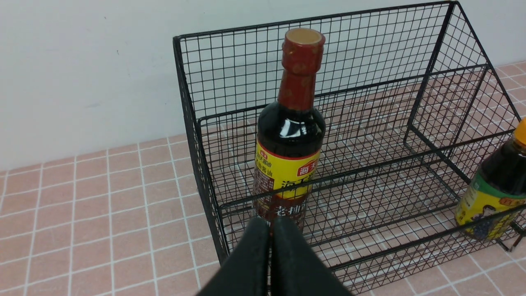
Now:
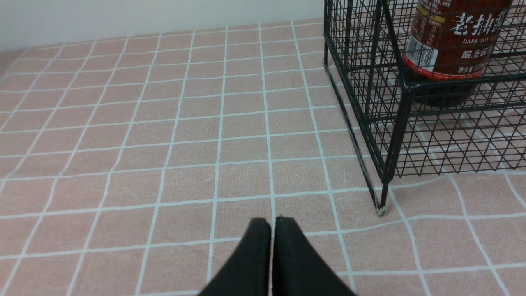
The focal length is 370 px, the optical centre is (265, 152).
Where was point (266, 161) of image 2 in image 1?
out of view
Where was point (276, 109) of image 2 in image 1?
[161, 248]
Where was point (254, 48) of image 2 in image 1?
[136, 174]
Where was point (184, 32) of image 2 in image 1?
[65, 160]
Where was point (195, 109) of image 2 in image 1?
[87, 258]
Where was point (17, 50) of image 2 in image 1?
out of view
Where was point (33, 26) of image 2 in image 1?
out of view
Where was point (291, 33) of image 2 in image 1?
[168, 152]
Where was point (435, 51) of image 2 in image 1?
[268, 222]
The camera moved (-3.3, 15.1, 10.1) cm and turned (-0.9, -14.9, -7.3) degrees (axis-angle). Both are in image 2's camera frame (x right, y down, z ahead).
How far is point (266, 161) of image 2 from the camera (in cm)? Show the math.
In image 1: out of view, so can't triangulate
Estimated depth ≈ 34.0 cm
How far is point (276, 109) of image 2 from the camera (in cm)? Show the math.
In image 1: (161, 248)
Lens distortion: small
Without the rotation = (161, 248) rotated by (0.9, 14.9, 7.3) degrees = (249, 231)
Disparity in y = 231 - 109 = 122 px
Pixels from centre = 231 - 152 = 79 px
Depth = (focal length · move down - pixels from centre · move ahead) / disparity = (370 · 15.1 - 79 · 10.1) / 122 = (5587 - 797.9) / 122 = 4789.1 / 122 = 39.3 cm
